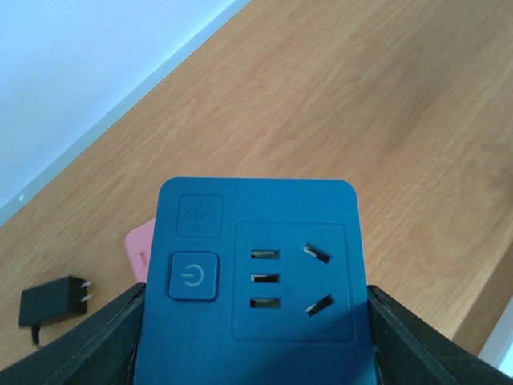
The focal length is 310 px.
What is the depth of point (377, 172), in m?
0.304
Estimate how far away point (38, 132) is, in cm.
35.6
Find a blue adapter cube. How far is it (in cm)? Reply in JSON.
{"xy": [256, 241], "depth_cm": 8.7}
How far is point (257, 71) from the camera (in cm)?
37.6
